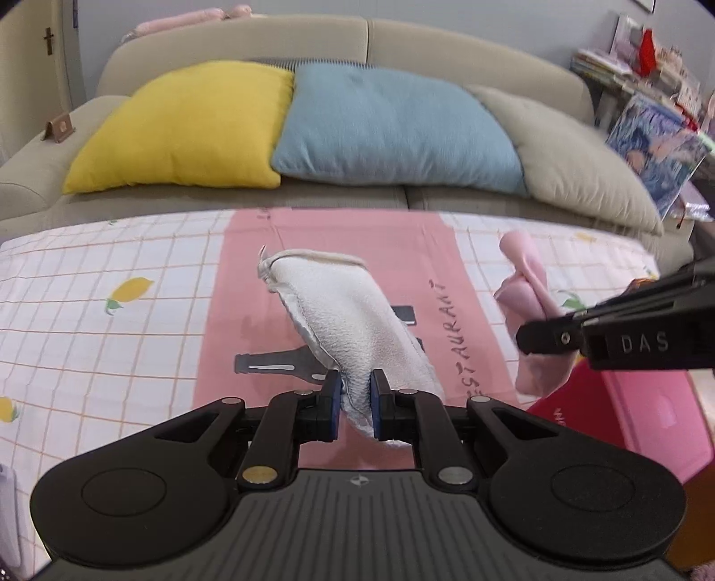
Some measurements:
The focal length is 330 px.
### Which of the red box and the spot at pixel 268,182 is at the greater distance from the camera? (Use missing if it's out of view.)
It's the spot at pixel 268,182.

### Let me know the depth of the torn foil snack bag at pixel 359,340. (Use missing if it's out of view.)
missing

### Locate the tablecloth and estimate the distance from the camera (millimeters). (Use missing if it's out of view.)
134,322, 292 millimetres

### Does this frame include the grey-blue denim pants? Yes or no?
no

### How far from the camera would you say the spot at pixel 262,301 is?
Looks like 329 millimetres.

